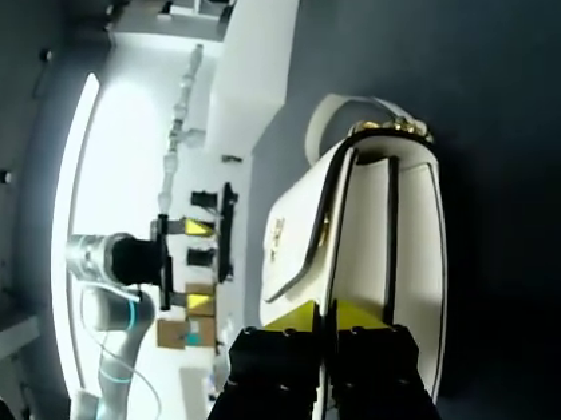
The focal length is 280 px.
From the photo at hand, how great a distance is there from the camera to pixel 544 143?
0.246ft

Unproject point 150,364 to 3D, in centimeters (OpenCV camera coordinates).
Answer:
(-154.2, 175.8, 265.9)

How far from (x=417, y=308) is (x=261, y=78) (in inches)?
19.69

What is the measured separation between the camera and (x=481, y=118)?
0.109 m

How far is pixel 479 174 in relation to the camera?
4.33 inches

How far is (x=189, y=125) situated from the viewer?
298.8cm

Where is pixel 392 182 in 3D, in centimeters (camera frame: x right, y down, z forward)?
(5.3, -1.3, 12.6)

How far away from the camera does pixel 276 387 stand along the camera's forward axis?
6.8 centimetres

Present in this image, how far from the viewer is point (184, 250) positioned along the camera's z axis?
2706mm

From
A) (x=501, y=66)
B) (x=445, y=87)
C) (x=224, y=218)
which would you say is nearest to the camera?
(x=501, y=66)

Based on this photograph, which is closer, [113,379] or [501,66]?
[501,66]

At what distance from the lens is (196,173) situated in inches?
116.92

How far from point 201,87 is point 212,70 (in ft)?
0.915

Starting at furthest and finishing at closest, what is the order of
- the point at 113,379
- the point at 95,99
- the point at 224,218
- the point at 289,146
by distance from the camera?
the point at 95,99 > the point at 224,218 > the point at 113,379 > the point at 289,146

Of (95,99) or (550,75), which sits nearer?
(550,75)

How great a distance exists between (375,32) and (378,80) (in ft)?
0.193

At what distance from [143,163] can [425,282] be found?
10.256ft

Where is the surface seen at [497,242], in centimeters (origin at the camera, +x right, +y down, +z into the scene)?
(9.4, 1.6, 9.8)

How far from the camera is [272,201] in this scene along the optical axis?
1.675 feet

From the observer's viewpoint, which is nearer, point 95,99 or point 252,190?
point 252,190

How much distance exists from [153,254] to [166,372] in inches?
123.55

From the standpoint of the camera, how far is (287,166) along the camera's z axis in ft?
1.437

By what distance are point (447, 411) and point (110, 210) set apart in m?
3.184
